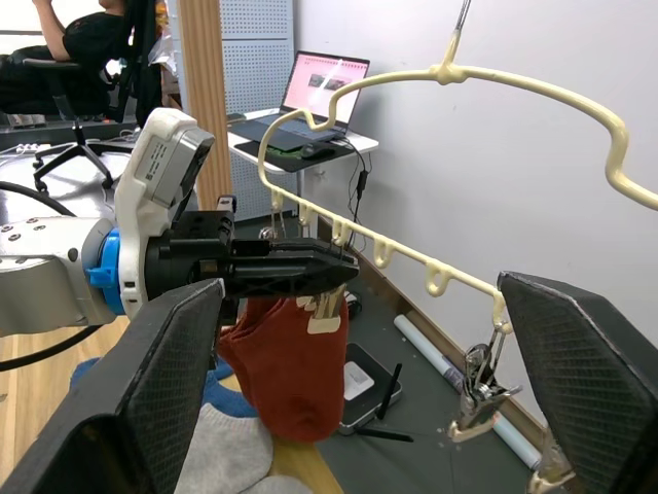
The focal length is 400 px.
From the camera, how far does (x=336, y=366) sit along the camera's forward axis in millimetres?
358

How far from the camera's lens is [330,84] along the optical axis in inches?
52.12

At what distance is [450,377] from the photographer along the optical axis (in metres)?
1.187

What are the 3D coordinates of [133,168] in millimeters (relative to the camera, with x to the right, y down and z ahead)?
(-94, -36, 191)

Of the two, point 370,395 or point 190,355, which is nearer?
point 190,355

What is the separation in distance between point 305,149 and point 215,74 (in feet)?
2.008

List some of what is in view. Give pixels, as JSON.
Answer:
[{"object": "open laptop", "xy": [320, 98]}, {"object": "seated person", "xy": [98, 36]}]

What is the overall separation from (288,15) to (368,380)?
1374 millimetres

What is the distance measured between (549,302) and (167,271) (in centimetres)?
17.8

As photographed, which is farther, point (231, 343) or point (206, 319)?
point (231, 343)

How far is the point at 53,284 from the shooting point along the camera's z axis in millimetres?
207

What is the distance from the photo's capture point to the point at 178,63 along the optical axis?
494 mm

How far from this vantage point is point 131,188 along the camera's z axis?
193 millimetres

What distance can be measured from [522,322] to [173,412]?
7.9 cm

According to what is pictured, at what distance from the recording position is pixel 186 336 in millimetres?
80

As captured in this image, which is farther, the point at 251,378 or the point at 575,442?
the point at 251,378

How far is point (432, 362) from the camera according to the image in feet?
4.118

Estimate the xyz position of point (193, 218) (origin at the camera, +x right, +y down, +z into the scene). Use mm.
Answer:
(-76, -15, 226)
